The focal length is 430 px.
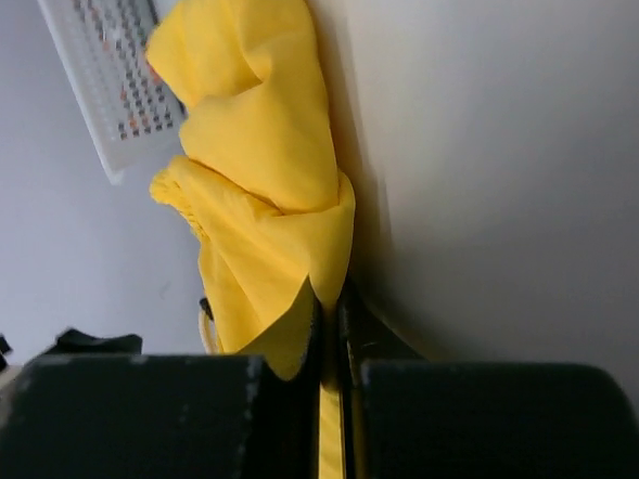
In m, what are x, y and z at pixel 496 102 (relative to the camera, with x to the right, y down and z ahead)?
(0.035, -0.028, 0.083)

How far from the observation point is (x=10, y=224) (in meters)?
0.68

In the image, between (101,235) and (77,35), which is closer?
(77,35)

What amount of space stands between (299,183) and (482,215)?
70mm

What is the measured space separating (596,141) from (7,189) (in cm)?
81.3

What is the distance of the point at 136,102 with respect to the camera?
1.650 ft

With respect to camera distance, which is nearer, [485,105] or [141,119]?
[485,105]

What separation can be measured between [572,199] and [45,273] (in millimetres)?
825

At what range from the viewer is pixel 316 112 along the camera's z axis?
0.15m

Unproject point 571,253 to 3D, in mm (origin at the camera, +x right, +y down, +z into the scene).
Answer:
(48, 3, 78)

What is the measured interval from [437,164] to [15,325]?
834 mm

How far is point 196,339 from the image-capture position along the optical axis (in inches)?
33.61

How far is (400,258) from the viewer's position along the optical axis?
142mm

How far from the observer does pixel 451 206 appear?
107 mm

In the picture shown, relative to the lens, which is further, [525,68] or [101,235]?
[101,235]

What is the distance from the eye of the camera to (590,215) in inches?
2.83

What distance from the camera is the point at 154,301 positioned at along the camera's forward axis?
80.3 centimetres
